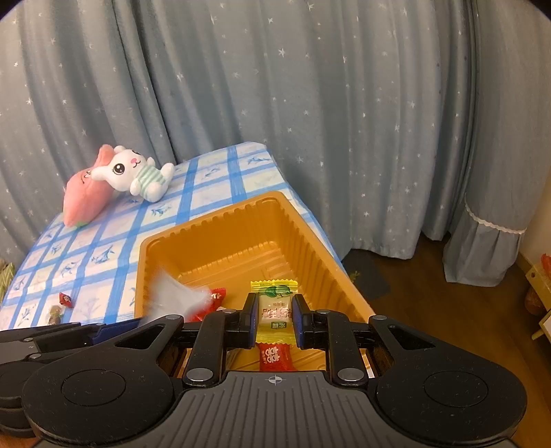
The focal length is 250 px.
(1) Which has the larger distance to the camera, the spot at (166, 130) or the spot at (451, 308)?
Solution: spot at (451, 308)
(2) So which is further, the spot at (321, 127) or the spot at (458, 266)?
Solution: spot at (458, 266)
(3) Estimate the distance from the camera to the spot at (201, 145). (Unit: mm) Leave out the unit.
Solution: 724
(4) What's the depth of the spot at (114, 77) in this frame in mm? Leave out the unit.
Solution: 509
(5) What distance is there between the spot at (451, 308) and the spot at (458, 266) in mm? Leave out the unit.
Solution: 207
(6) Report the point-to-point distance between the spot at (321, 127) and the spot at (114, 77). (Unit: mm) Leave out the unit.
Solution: 657
